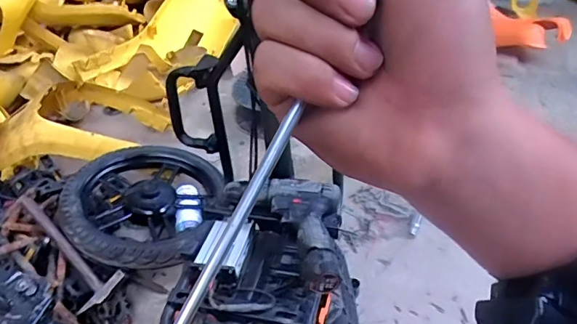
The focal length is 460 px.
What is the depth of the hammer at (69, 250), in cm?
98.9
